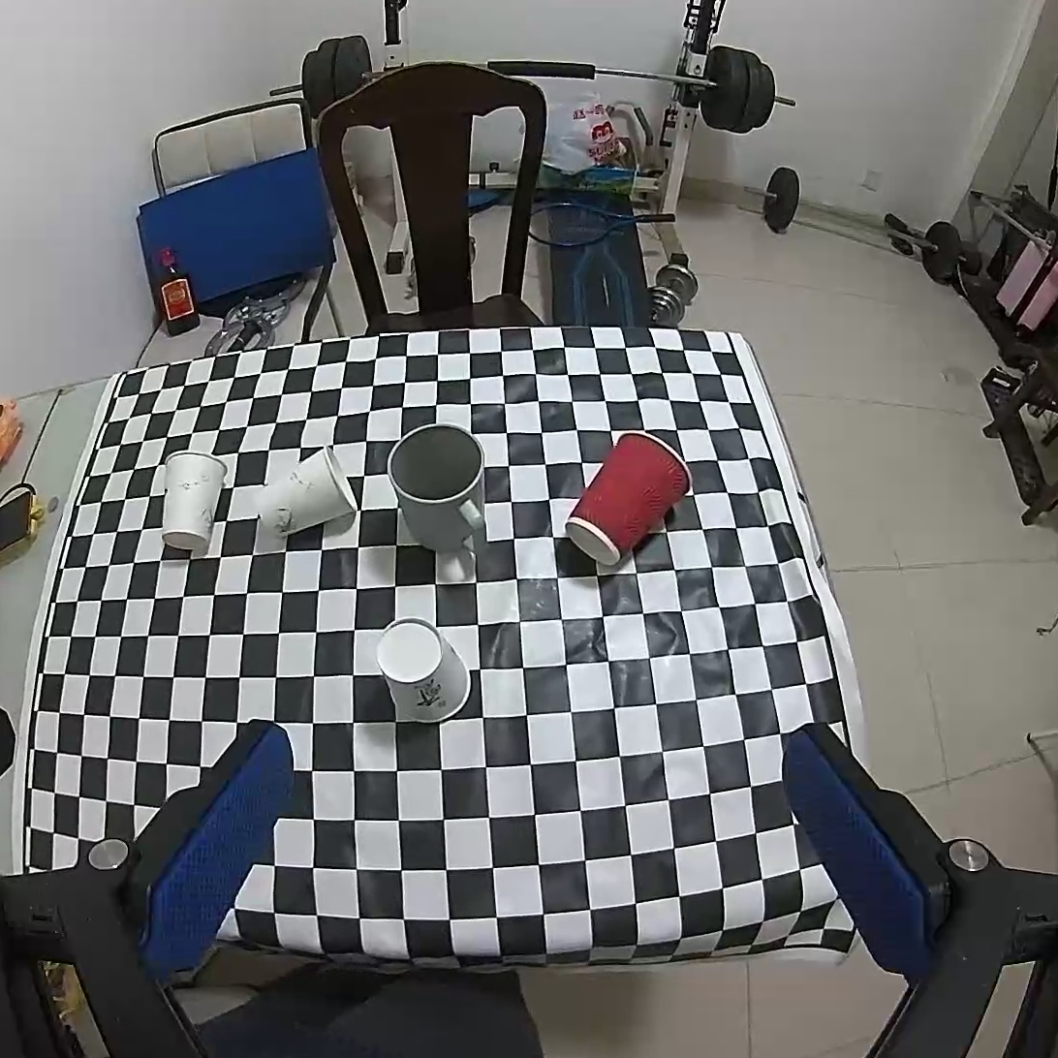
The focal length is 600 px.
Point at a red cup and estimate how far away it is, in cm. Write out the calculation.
Position in the image: (627, 494)
Edge pixels: (588, 555), (667, 445)
Size in the image = sqrt((667 - 588)^2 + (555 - 445)^2) = 135 px
Physical size: about 13.0 cm
Distance = focal length * physical size / size in the image = 600 * 13.0 / 135 = 57.8 cm
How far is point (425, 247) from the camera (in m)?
1.074
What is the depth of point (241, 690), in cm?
51.7
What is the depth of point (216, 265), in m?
1.124
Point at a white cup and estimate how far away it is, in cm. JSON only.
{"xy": [423, 670], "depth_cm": 44.6}
